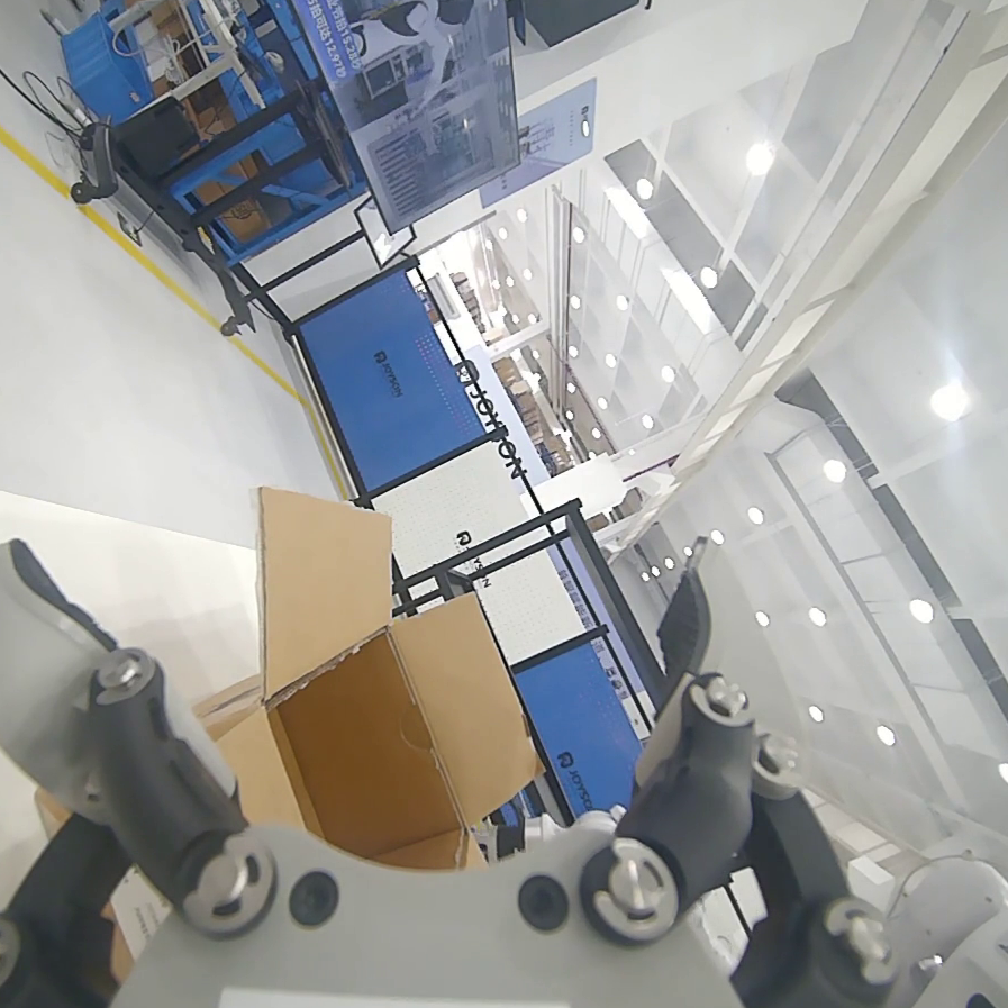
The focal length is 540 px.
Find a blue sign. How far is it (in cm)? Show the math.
Location: (394, 393)
Endpoints: (330, 406), (444, 351)
Size in the image = √((444 - 330)² + (406 - 351)²) = 127 px
Real size ≈ 86.5 cm
Distance = focal length × real size / size in the image = 540 × 86.5 / 127 = 367.8 cm
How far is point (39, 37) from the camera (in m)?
2.146
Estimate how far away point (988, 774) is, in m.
4.539
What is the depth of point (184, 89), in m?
2.322
